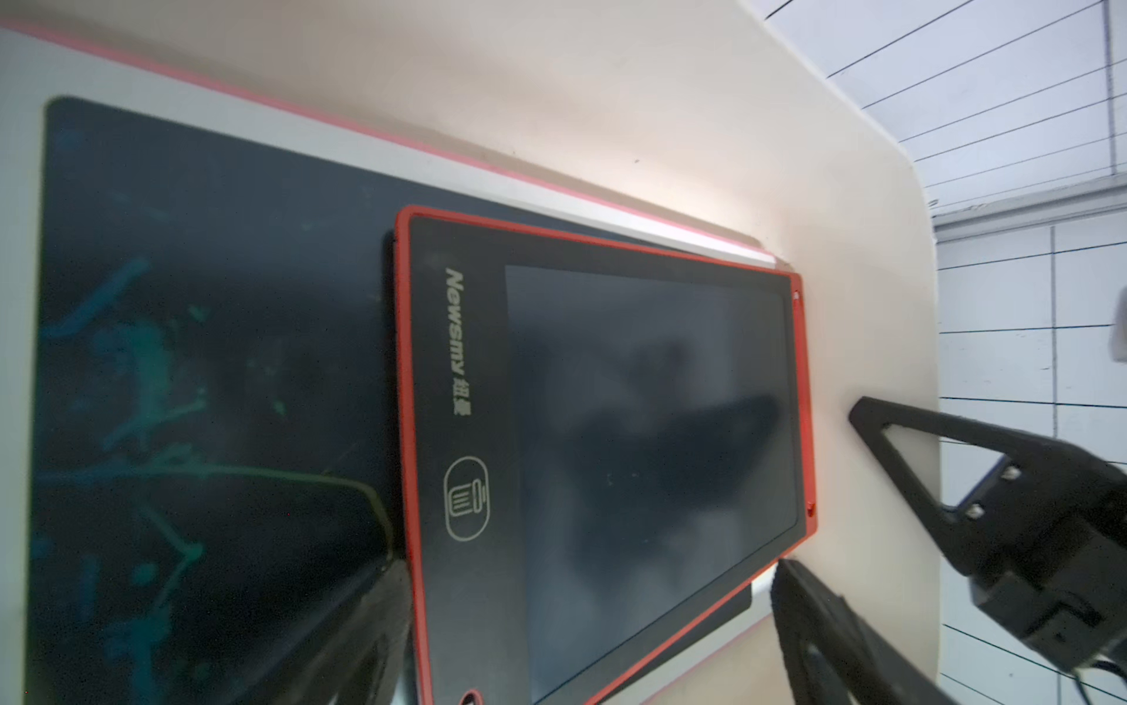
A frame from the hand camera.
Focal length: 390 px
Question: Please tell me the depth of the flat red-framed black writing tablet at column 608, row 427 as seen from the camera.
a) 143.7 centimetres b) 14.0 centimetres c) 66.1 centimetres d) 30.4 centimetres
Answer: b

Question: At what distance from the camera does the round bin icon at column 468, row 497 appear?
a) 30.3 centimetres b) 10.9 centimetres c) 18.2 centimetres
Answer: b

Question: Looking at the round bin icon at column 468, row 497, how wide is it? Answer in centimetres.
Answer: 1.2 centimetres

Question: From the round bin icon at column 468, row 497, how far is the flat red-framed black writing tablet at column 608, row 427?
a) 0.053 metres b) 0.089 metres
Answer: a

